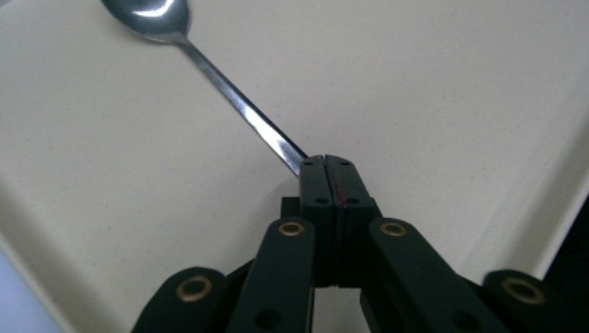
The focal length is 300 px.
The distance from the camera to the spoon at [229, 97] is 133 mm.
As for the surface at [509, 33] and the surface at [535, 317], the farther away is the surface at [509, 33].
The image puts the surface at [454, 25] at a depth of 147 mm.
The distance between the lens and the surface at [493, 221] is 111 mm.
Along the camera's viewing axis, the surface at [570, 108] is 129 mm out.
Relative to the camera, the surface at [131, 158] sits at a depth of 123 mm.
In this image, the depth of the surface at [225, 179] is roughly 118 mm.
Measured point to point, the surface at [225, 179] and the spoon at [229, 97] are 38 mm apart.
